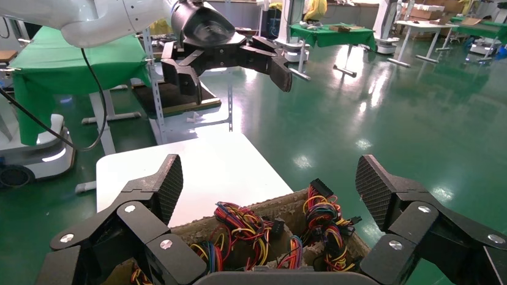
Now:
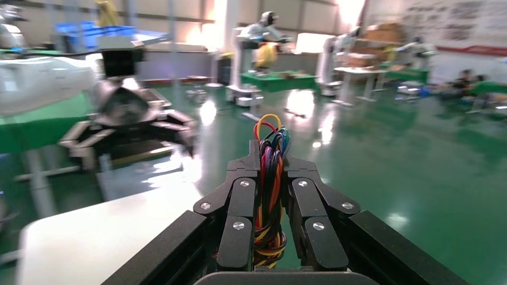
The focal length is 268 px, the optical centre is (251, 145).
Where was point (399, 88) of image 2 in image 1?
[472, 46]
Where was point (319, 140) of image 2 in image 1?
[368, 101]
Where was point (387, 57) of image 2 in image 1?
[461, 8]
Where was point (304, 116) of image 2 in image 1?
[354, 74]
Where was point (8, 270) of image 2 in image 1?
[80, 198]
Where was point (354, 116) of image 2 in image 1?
[411, 77]
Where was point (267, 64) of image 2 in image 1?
[318, 16]
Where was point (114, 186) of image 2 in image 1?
[166, 133]
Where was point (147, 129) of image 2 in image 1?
[235, 53]
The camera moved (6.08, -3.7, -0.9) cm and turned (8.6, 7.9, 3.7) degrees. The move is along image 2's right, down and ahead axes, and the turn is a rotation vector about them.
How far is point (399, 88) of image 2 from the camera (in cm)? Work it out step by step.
In image 1: (472, 46)
Lens distortion: small
With the camera's turn undone = (472, 46) rotated by (-8.6, -7.9, -3.7) degrees = (404, 85)
Disparity in x = 404 − 399 = 5 px, too small to triangulate
Estimated depth ≈ 482.1 cm
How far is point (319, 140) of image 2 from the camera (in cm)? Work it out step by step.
In image 1: (368, 101)
Lens distortion: small
With the camera's turn undone = (368, 101) rotated by (-8.6, -7.9, -3.7) degrees = (323, 137)
Disparity in x = 323 − 319 = 4 px, too small to triangulate
Estimated depth ≈ 303.2 cm
